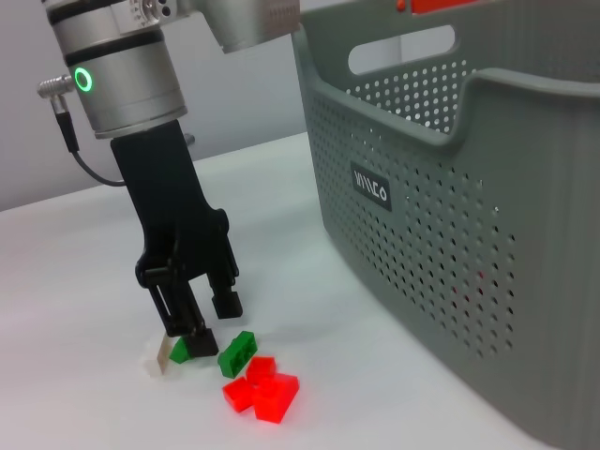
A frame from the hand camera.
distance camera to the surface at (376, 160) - 0.353 m
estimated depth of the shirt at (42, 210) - No shirt in view
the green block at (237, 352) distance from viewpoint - 0.389 m
